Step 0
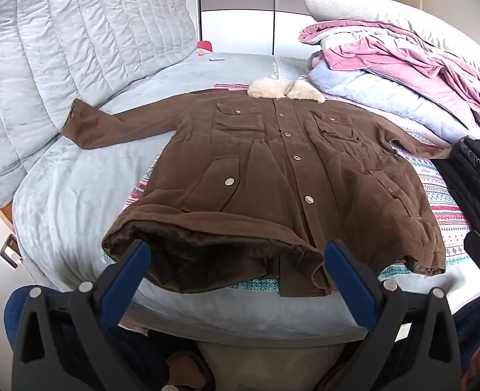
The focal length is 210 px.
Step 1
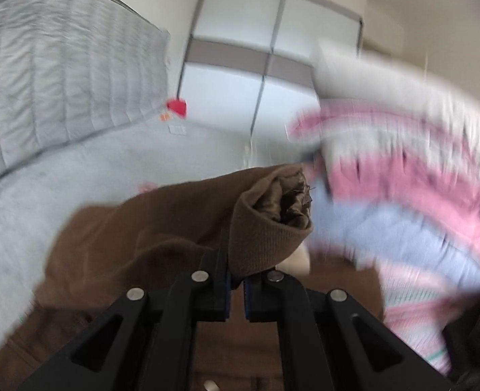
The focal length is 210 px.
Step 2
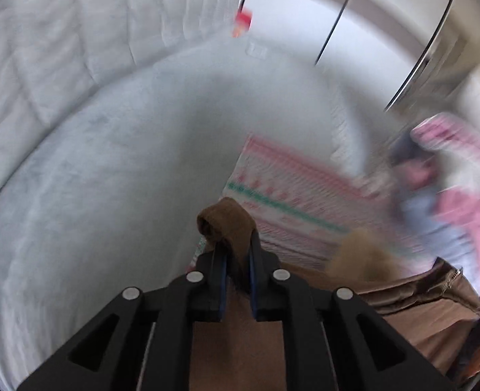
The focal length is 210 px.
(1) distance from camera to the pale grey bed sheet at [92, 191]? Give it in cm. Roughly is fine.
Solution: 25 cm
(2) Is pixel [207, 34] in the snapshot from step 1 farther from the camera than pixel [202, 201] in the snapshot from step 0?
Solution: yes
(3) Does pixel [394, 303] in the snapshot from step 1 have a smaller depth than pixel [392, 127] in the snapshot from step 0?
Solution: yes
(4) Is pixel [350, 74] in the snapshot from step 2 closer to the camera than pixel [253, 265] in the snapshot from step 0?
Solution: no
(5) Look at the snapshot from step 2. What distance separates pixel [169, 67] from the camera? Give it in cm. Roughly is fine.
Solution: 45 cm
